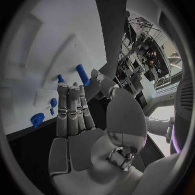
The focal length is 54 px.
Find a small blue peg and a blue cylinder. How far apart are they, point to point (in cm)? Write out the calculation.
Small blue peg: at (60, 78), depth: about 9.4 cm
Blue cylinder: at (83, 75), depth: about 11.3 cm
Gap in the image plane: about 4.5 cm
Depth gap = 11.3 - 9.4 = 1.9 cm
Total distance = sqrt(gap in the image plane^2 + depth gap^2) = sqrt(4.5^2 + 1.9^2) = 4.9 cm
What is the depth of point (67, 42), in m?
0.062
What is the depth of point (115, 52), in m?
0.172
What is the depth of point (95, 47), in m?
0.107
